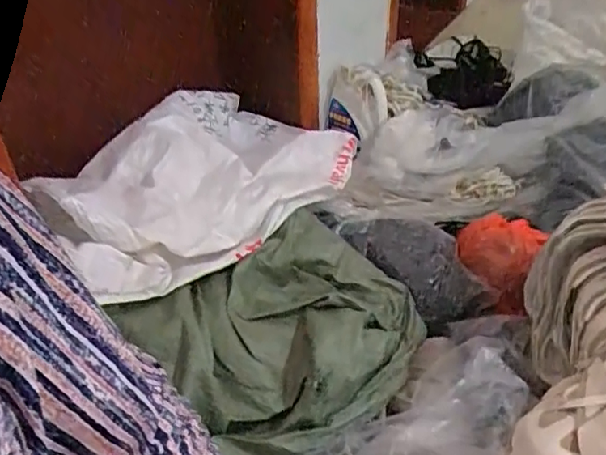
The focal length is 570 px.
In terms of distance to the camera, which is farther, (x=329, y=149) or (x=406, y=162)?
(x=406, y=162)

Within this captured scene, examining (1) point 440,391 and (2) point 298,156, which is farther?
(2) point 298,156

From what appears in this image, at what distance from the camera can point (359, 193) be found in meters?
1.473

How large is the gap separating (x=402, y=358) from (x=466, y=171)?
0.623 metres

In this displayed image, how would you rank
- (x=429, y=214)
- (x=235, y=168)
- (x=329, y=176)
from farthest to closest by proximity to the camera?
(x=429, y=214), (x=329, y=176), (x=235, y=168)

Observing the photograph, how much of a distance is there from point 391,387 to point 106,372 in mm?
602

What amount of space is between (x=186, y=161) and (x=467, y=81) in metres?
1.144

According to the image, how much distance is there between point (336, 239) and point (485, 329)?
1.081 feet

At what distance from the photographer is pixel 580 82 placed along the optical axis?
5.024 ft

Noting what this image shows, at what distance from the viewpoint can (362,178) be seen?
1.458 m

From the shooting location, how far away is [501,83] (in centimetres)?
178.0

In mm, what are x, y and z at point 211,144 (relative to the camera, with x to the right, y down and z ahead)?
(-178, -162, 1103)

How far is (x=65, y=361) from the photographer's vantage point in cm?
26.4

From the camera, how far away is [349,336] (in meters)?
0.878

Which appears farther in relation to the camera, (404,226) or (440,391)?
(404,226)

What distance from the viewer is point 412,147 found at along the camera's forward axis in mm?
1402

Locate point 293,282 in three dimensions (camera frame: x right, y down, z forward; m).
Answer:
(-0.017, 0.095, 0.984)

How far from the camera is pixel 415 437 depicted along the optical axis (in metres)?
0.755

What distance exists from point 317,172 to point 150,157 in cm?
36.8

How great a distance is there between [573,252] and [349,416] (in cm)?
39.7

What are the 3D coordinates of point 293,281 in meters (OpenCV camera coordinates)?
(-0.017, 0.094, 0.984)

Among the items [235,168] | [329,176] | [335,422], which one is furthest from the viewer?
[329,176]

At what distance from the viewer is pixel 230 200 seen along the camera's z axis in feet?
3.358
